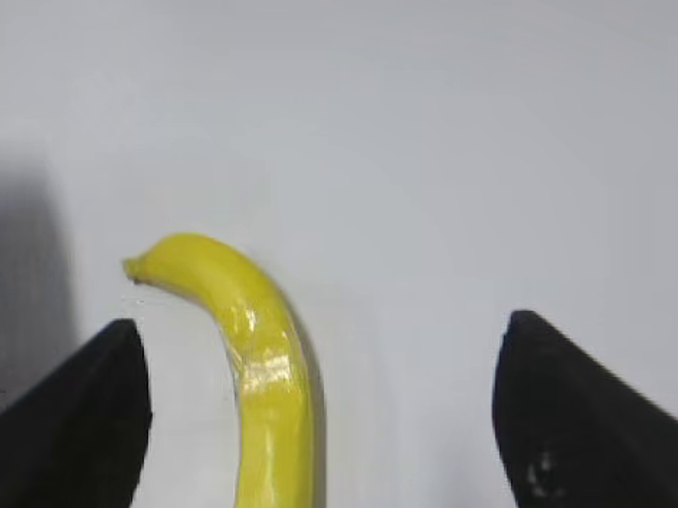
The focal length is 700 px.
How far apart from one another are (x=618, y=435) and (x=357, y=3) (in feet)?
1.353

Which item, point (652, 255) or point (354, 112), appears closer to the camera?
point (652, 255)

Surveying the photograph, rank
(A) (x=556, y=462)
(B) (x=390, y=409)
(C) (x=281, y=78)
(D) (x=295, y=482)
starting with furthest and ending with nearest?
(C) (x=281, y=78) > (B) (x=390, y=409) > (D) (x=295, y=482) > (A) (x=556, y=462)

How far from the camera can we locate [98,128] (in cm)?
42.0

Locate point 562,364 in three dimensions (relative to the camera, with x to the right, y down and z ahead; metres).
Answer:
(0.031, 0.015, 0.099)

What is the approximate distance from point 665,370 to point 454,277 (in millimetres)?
106

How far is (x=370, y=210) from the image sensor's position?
15.09 inches

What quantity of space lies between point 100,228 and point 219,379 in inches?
4.47

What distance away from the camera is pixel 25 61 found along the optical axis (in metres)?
0.448

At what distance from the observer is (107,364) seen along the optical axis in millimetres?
102

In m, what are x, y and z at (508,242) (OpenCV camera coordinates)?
(0.089, -0.006, 0.370)

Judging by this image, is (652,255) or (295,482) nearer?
(295,482)

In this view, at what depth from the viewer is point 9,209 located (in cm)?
39.9

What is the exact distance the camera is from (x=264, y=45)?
44.1 cm

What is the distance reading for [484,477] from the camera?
0.321m

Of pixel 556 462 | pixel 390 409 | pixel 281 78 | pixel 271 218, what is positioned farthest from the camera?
pixel 281 78

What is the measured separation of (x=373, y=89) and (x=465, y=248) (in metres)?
0.117

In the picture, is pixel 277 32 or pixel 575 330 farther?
pixel 277 32

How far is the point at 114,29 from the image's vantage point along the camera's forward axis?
45.5 cm

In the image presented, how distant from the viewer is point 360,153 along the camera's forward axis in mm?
401

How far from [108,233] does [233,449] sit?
0.139m

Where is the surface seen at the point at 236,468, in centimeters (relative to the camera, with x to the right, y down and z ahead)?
(-4.7, 9.9, 33.0)

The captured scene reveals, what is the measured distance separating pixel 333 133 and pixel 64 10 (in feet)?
0.688
